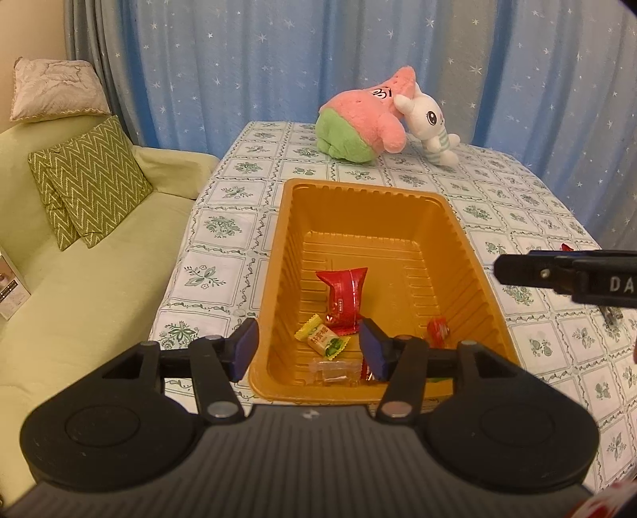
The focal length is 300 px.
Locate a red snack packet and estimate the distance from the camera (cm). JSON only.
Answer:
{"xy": [344, 297], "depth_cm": 27.5}

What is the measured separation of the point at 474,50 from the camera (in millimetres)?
556

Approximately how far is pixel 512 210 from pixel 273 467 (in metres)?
0.601

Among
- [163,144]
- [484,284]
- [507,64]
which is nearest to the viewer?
[484,284]

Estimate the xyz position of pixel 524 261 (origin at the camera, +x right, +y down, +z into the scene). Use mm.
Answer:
(130, 6, 147)

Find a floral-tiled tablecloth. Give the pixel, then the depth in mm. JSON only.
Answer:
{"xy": [223, 223], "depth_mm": 393}

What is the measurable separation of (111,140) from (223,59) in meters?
0.504

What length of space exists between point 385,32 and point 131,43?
0.966m

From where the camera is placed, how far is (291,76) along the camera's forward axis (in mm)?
816

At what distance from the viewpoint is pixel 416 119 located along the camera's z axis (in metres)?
0.511

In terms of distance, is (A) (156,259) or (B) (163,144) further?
(B) (163,144)

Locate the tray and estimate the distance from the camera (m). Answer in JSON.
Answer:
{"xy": [470, 255], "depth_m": 0.286}

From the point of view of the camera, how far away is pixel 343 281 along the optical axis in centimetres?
28.0

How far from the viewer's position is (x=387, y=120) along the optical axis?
48.0 cm

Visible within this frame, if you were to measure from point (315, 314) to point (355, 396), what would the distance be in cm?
12.9

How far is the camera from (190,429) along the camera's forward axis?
0.167ft

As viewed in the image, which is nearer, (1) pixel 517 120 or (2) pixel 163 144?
(1) pixel 517 120

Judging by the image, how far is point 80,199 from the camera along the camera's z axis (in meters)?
0.764

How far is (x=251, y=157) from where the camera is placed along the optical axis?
0.550 metres

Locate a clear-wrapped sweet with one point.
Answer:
[333, 369]

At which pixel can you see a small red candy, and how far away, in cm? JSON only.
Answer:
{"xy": [438, 330], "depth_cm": 26.6}

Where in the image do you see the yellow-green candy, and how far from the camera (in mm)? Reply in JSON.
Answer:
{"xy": [323, 339], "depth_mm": 265}

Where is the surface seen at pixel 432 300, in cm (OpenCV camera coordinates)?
(14.1, 5.6, 31.9)
